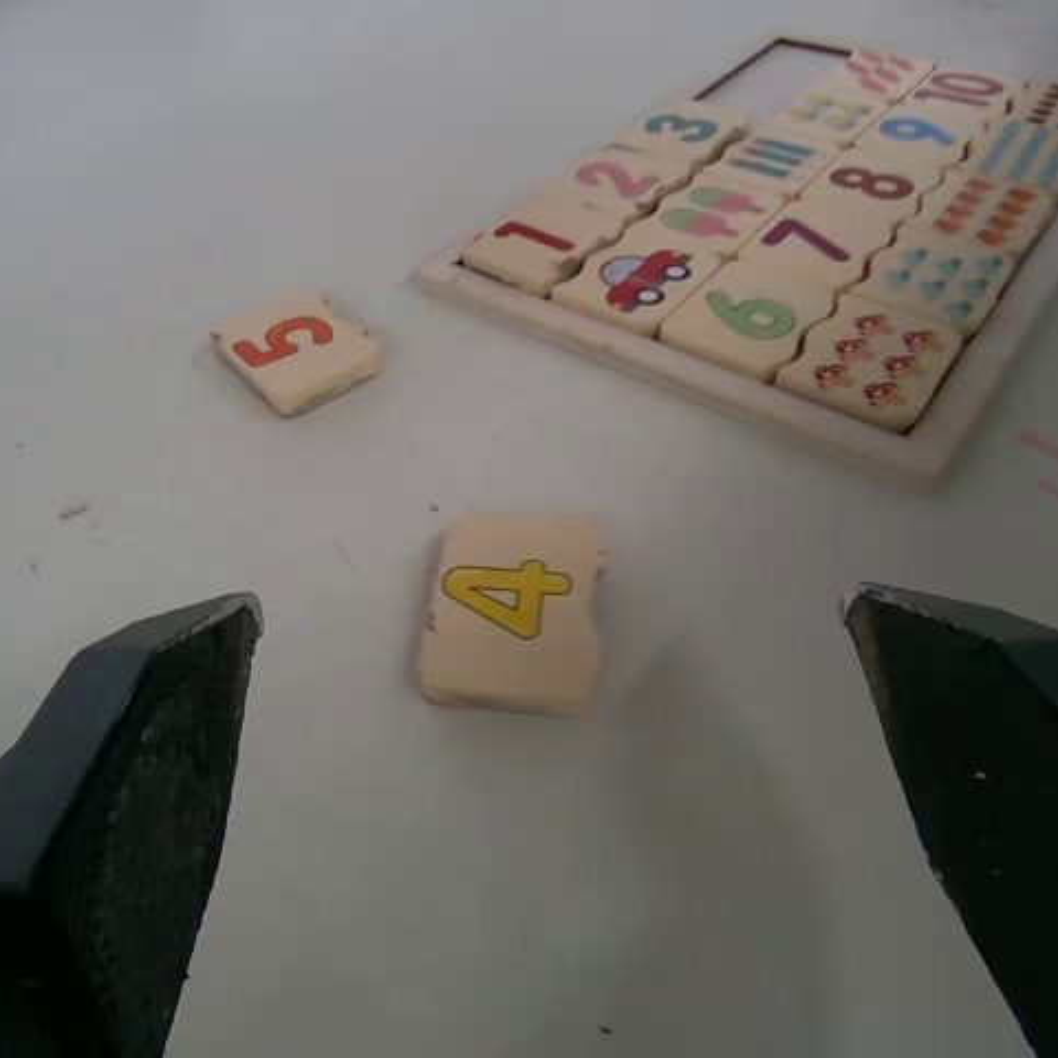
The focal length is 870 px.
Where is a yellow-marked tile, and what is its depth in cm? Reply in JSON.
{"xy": [294, 351], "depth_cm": 19.0}
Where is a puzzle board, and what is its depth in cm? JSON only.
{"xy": [922, 197], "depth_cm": 22.0}
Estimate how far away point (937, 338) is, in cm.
18.1
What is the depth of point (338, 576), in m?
0.152
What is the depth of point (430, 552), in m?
0.155
